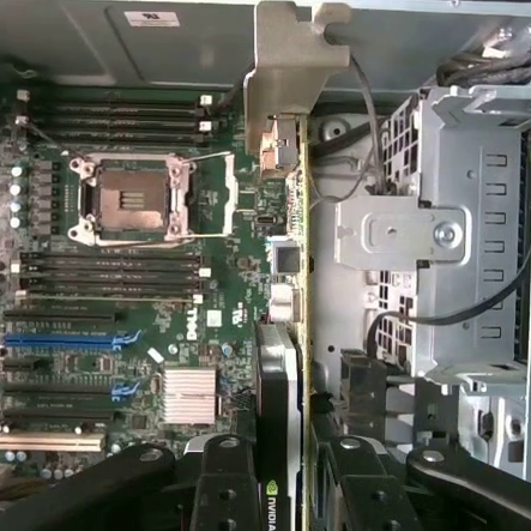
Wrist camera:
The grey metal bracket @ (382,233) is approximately 4.8 cm in width.
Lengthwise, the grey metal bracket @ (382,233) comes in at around 8.6 cm.
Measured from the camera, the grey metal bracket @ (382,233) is 30.9 cm away.
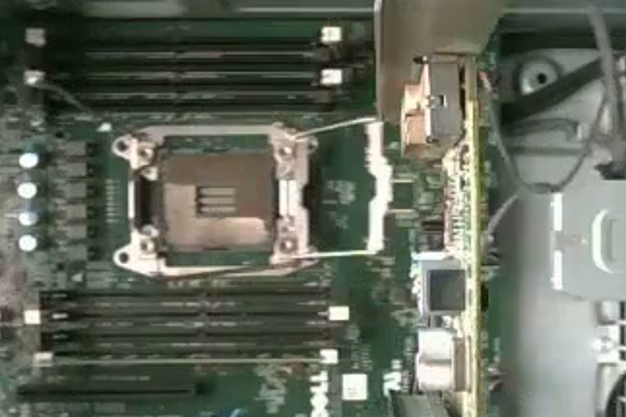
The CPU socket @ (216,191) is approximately 8.7 cm in width.
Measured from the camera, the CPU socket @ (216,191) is 38.0 cm away.
